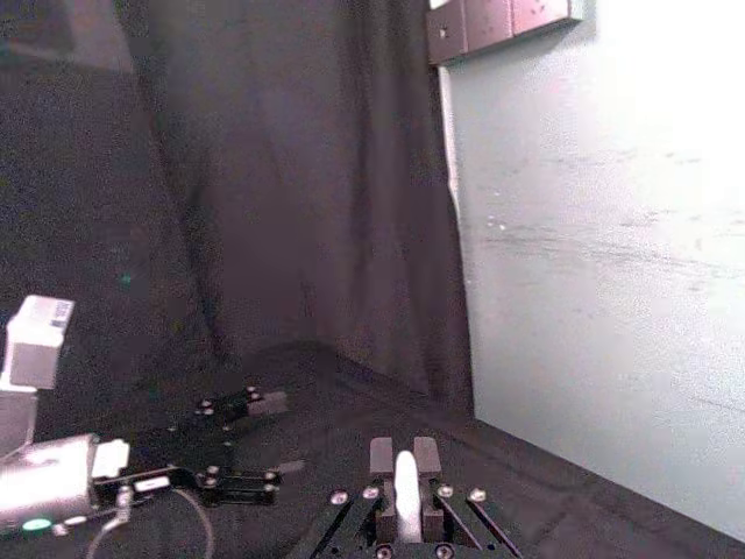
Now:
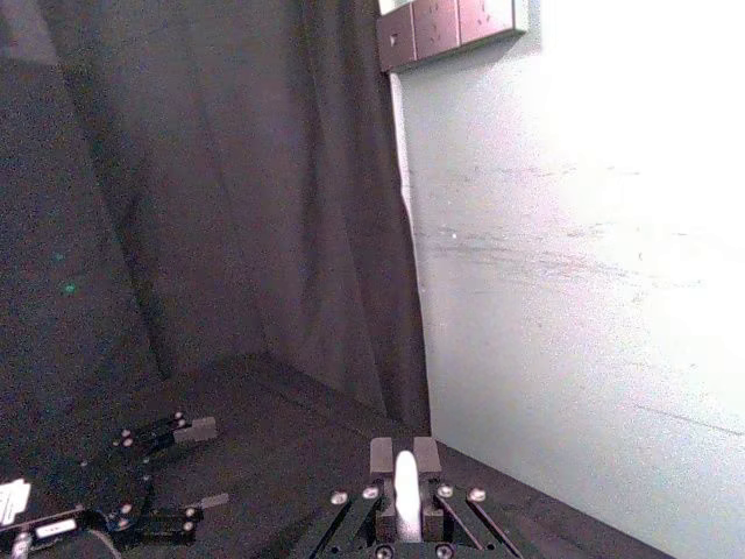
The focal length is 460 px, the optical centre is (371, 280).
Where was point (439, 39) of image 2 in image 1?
[491, 30]
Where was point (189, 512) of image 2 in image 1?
[268, 476]
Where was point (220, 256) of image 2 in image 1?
[274, 246]
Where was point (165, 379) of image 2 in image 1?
[223, 362]
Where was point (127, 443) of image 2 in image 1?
[208, 412]
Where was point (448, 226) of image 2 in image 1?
[496, 218]
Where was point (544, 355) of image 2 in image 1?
[594, 346]
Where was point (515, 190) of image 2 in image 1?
[566, 180]
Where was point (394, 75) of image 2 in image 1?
[443, 68]
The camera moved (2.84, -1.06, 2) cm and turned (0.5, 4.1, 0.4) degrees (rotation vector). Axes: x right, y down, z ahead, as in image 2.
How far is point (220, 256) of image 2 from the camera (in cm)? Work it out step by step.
In image 1: (274, 246)
Lens distortion: small
Corrected for the turn = (274, 246) rotated by (-0.5, -4.1, -0.4) degrees = (239, 250)
Shift in x = 239 - 220 = 19 px
Pixels from centre = 239 - 371 = -132 px
Depth = (focal length * move right - pixels from centre * move ahead) / shift = (460 * 2.84 - (-132) * 2) / 19 = (1306.4 - (-264)) / 19 = 1570.4 / 19 = 82.7 cm
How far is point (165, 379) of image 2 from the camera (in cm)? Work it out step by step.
In image 1: (223, 362)
Lens distortion: small
Corrected for the turn = (223, 362) rotated by (-0.5, -4.1, -0.4) degrees = (186, 370)
Shift in x = 186 - 165 = 21 px
Pixels from centre = 186 - 371 = -185 px
Depth = (focal length * move right - pixels from centre * move ahead) / shift = (460 * 2.84 - (-185) * 2) / 21 = (1306.4 - (-370)) / 21 = 1676.4 / 21 = 79.8 cm
